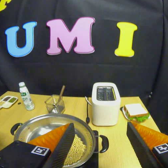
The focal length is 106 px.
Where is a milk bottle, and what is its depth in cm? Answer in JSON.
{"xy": [26, 92], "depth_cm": 52.4}
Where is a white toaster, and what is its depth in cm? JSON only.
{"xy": [105, 103], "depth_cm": 42.1}
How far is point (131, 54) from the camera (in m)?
0.80
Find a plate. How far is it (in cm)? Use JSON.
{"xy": [125, 114], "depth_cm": 53.8}
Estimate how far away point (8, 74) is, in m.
0.73
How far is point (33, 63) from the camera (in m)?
0.75
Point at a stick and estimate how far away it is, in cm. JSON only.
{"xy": [61, 92], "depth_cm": 58.5}
